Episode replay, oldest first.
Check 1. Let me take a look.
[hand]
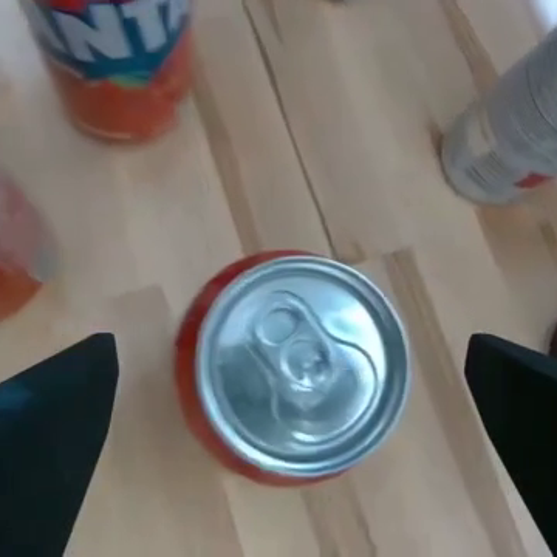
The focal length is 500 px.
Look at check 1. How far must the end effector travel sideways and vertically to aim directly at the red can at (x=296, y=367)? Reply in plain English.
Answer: Just 0.0 inches to the left and 0.3 inches down.
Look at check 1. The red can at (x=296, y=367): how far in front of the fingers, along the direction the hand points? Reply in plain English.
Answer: Roughly 0.4 inches.
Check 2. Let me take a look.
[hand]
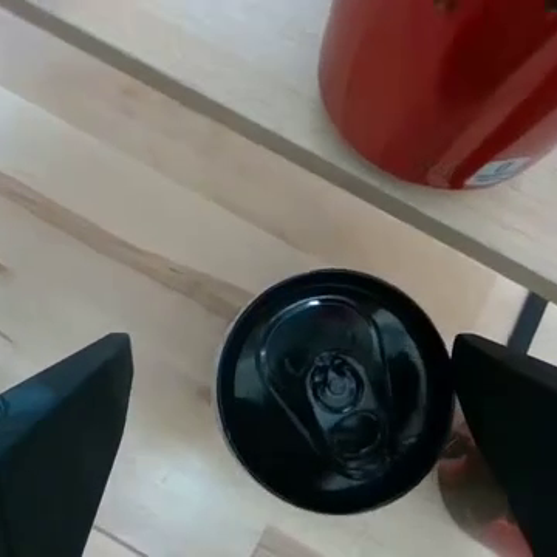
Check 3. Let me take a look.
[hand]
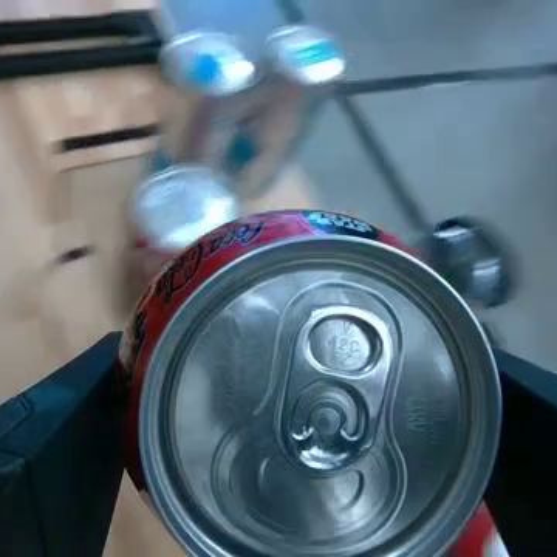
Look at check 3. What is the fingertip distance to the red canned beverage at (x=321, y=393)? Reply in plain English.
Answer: My estimate: 1.5 inches.
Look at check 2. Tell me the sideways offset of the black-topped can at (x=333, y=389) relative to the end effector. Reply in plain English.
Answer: 0.3 inches to the right, approximately.
